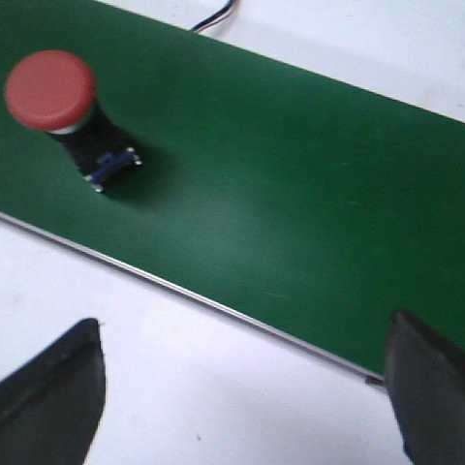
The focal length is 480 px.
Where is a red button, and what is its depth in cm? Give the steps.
Location: (49, 84)
Opposite edges: (5, 90), (94, 90)
Apparent size = 94 - 5 = 89 px
Actual size ≈ 3.6 cm
Depth = focal length * actual size / apparent size = 480 * 3.6 / 89 = 19.4 cm
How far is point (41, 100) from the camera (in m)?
0.20
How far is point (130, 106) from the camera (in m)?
0.28
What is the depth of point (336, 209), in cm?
26.4
